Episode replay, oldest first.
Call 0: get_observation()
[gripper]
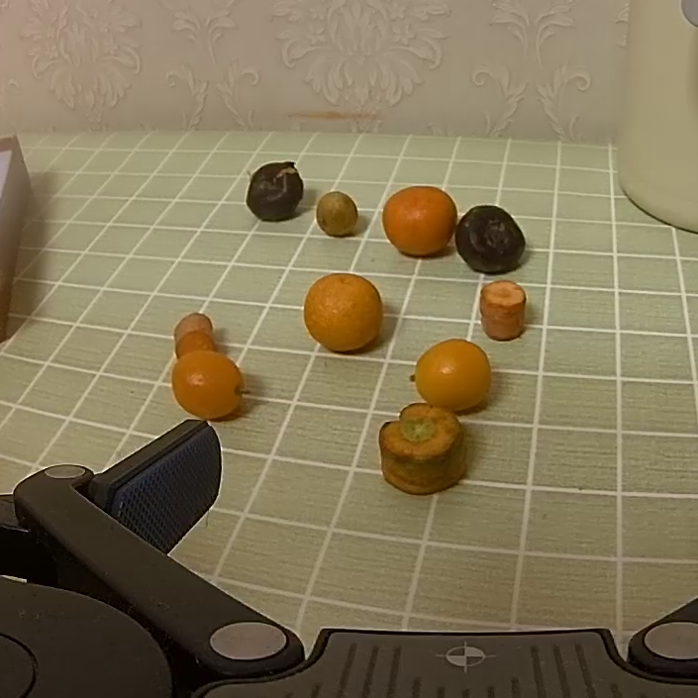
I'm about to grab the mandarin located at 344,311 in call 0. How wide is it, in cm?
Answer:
4.0 centimeters
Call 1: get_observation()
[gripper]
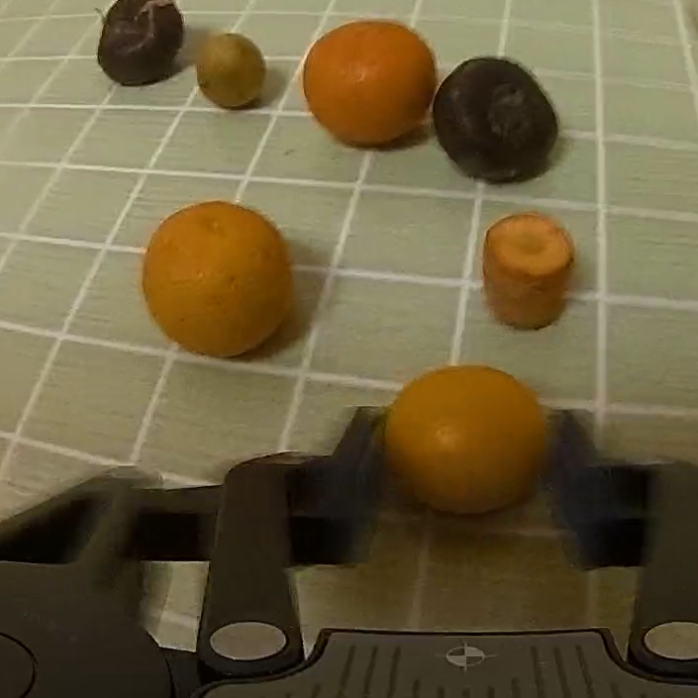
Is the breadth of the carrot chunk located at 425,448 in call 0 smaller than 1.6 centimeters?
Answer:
no
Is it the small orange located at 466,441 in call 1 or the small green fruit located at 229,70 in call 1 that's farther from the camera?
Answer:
the small green fruit
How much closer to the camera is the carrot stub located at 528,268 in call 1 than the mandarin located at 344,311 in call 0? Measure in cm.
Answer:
17.5 centimeters
